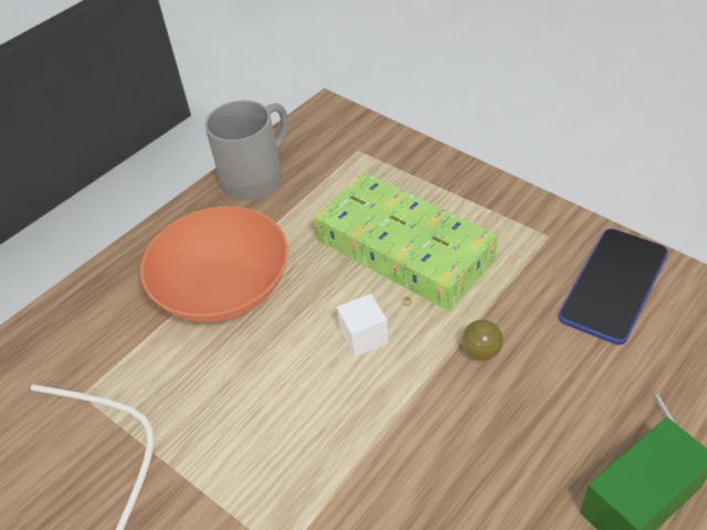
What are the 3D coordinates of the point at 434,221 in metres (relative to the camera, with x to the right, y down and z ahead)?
(0.088, -0.047, 0.854)

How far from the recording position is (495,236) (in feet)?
2.73

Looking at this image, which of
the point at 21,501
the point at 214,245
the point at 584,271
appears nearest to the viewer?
the point at 21,501

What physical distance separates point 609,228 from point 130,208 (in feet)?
5.24

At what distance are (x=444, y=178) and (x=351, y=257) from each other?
0.17m

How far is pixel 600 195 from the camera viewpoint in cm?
208.2

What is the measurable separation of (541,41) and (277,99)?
88.5 centimetres

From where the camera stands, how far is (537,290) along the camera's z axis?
0.83 meters

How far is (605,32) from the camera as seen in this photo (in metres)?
2.58

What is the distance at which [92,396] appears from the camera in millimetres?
774

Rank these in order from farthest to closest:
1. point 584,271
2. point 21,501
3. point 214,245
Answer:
point 214,245 > point 584,271 > point 21,501

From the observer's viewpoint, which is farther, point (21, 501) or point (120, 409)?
point (120, 409)

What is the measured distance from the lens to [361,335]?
2.525 feet

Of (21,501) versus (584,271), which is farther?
(584,271)

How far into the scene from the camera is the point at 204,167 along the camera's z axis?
228.6cm

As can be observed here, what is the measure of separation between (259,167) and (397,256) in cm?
21.4

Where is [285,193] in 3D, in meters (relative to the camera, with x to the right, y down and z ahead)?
(-0.083, -0.087, 0.959)

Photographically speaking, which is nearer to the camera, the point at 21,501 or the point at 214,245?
the point at 21,501

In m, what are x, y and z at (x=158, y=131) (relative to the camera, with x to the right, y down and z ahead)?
(-0.587, -0.401, 2.379)

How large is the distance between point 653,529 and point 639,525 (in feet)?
0.16

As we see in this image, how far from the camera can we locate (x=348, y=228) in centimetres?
85.7

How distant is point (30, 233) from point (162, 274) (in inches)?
57.88

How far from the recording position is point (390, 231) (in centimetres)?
84.9
